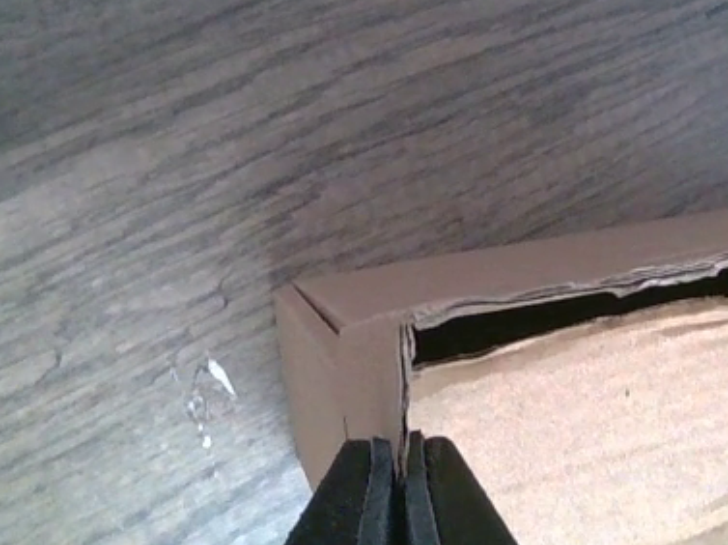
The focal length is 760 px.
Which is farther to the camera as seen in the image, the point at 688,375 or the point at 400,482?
the point at 688,375

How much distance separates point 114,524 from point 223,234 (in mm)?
81

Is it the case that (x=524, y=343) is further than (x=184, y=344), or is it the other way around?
(x=184, y=344)

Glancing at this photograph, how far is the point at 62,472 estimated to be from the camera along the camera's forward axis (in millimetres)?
204

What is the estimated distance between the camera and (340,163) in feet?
0.700

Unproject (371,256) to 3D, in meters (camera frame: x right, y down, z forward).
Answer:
(0.002, -0.005, 0.217)

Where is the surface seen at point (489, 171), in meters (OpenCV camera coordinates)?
(0.037, -0.030, 0.223)

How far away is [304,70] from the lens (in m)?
0.209

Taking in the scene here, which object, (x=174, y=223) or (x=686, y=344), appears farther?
(x=174, y=223)

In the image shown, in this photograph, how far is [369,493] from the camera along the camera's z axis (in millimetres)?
78

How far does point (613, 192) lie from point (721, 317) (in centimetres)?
10.7

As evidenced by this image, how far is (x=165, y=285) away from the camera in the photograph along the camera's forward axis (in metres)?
0.206

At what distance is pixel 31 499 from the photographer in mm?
203

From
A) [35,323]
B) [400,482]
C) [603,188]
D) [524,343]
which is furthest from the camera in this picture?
[603,188]

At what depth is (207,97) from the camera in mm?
204

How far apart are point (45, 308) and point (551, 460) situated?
13.8 cm

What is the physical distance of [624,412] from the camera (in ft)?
0.413

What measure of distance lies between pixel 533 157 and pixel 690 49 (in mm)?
66

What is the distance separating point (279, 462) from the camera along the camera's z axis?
0.216 metres

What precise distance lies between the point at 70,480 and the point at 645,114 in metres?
0.197

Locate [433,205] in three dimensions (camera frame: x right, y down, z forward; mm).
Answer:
(20, -20, 220)

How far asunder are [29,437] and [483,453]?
0.439 feet

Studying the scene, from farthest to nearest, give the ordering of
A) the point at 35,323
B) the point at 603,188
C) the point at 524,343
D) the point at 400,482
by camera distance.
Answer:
the point at 603,188
the point at 35,323
the point at 524,343
the point at 400,482
